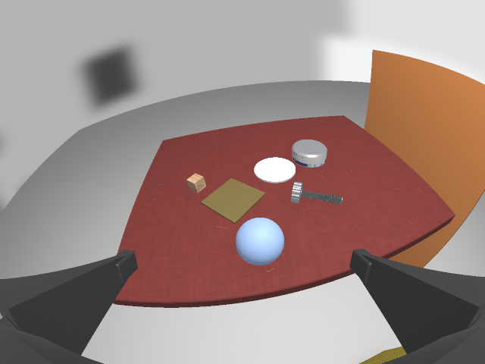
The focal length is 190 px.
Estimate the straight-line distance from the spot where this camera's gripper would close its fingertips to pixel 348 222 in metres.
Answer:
0.283

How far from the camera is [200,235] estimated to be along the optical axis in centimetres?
31.7

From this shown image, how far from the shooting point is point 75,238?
1091mm

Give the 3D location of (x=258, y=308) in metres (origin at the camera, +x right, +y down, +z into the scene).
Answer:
(0.067, 0.544, 0.718)

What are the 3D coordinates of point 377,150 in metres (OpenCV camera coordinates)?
(0.388, -0.090, 0.461)

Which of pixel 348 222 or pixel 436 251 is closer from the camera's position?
pixel 348 222

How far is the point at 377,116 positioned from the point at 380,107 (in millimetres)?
41

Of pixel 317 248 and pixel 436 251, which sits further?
pixel 436 251

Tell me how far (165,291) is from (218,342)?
0.619 meters

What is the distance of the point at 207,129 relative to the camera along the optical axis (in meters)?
2.293

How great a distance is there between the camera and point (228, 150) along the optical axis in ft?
1.751

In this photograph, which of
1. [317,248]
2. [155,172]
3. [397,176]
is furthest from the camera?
[155,172]

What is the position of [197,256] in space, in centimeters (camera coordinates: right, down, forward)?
(-7.1, 11.6, 28.5)

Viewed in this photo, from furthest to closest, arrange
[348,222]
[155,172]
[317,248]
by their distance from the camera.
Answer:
1. [155,172]
2. [348,222]
3. [317,248]

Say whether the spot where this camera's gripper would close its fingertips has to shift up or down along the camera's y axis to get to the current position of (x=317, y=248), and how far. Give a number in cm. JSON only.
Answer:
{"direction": "down", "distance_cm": 6.2}

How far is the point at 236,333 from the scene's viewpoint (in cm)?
63.5

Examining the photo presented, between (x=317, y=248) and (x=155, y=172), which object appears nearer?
(x=317, y=248)

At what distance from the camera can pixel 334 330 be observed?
0.575m

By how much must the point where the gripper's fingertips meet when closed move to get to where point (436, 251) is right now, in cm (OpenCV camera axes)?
(63.4, 18.7, 29.6)

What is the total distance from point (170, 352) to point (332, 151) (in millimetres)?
978

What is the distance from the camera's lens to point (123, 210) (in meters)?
1.301

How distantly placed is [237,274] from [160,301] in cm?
12.0

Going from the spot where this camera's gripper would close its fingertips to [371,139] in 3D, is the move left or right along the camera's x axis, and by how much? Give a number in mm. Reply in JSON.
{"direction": "right", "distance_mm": 409}

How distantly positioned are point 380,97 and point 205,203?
74.1 cm

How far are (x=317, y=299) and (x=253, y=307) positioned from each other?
282 mm

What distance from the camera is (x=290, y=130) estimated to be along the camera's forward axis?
1.965ft

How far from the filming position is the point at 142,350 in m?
0.556
